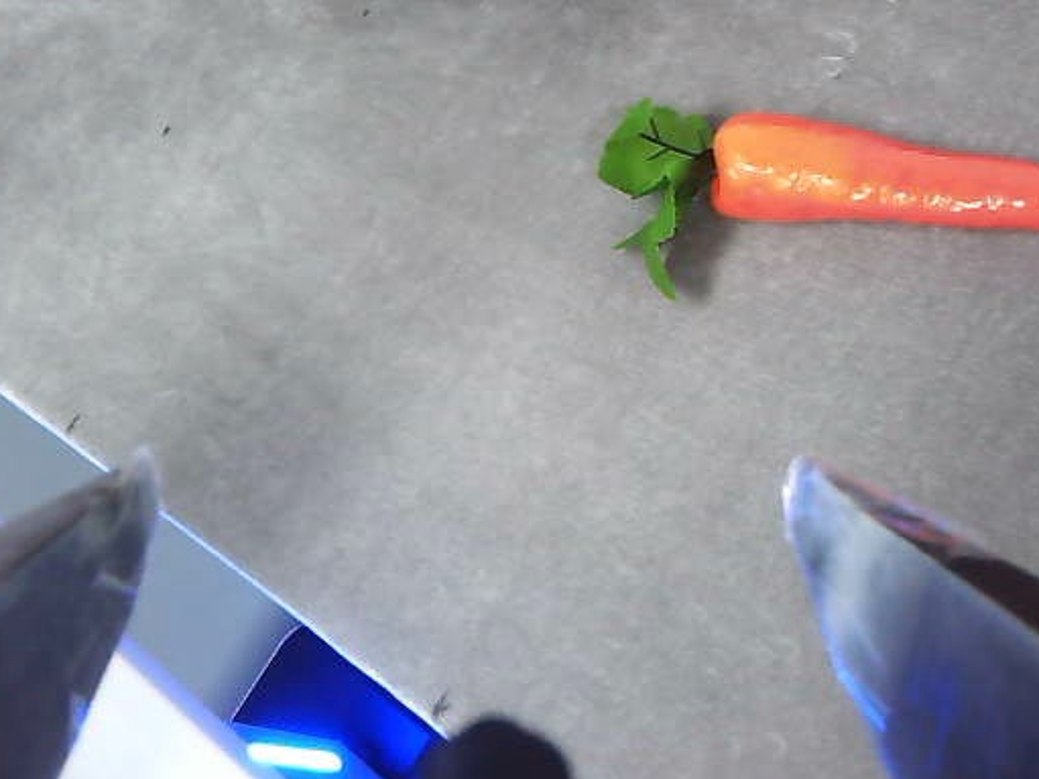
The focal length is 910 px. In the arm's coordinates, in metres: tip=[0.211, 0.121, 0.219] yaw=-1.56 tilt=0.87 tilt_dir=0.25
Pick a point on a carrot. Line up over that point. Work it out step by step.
Carrot: pixel (785, 167)
Where the gripper would land: (636, 652)
Gap right in the image ≈ 0.069 m
Gap up in the image ≈ 0.157 m
Image right, in the arm's axes = (cos(yaw), sin(yaw)) = (cos(-1.56), sin(-1.56)) = (0.011, -1.000)
Image up, in the arm's axes = (-sin(yaw), cos(yaw)) = (1.000, 0.011)
Move = gap right × image right + gap up × image up = 0.069 × (0.011, -1.000) + 0.157 × (1.000, 0.011) = (0.158, -0.067) m
Target = tip + move = (0.211, 0.121) + (0.158, -0.067) = (0.369, 0.054) m
Distance to move = √(0.158² + (-0.067)²) = 0.172 m
Lined up already (within 0.02 m)? 0.172 ≥ 0.02, so no
